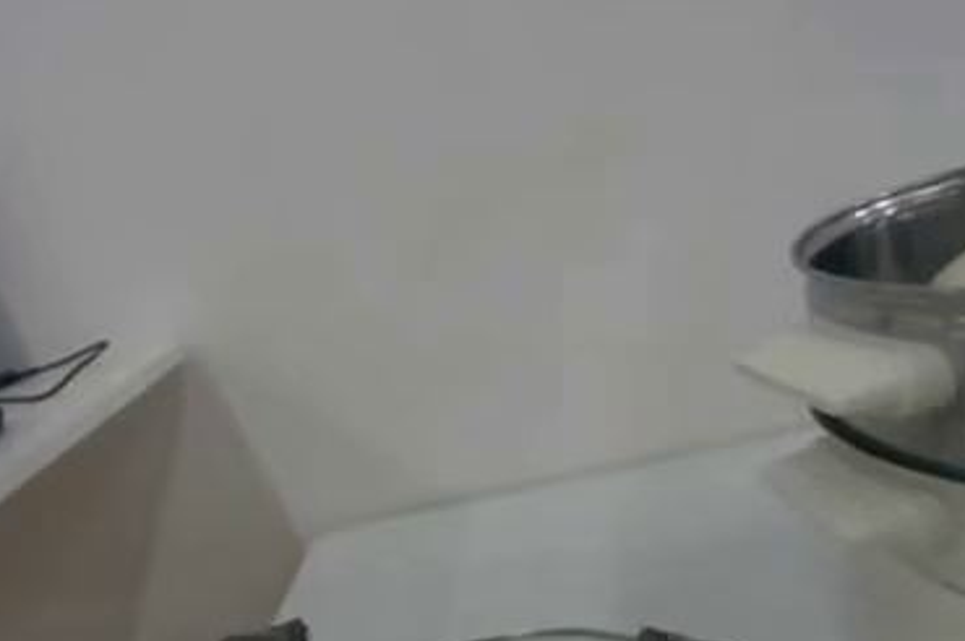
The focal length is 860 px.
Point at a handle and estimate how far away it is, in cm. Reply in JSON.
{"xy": [864, 376], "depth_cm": 32.2}
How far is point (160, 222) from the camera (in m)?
0.738
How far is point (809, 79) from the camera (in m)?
0.643
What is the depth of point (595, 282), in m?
0.712
